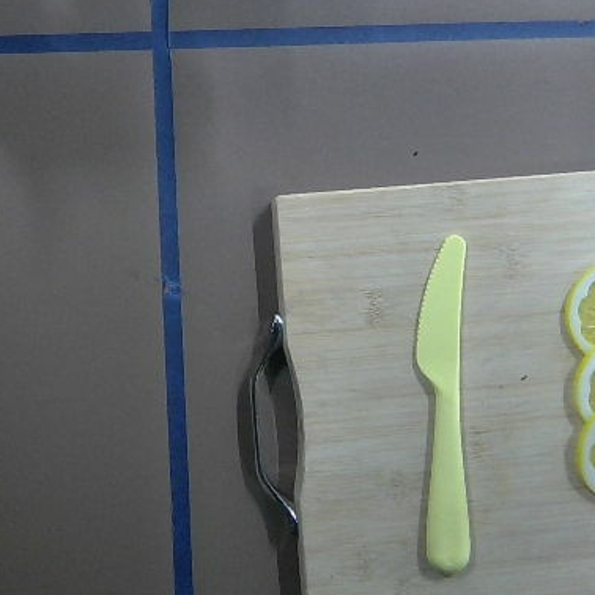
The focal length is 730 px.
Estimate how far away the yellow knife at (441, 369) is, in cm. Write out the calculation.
True span ≈ 16.4 cm
Opposite edges: (439, 251), (445, 572)
Span in the image = √((445 - 439)² + (572 - 251)²) = 321 px
Distance = focal length × true span / span in the image = 730 × 16.4 / 321 = 37.3 cm
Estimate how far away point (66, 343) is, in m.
0.38
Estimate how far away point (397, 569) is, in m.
0.38
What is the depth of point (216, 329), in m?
0.39
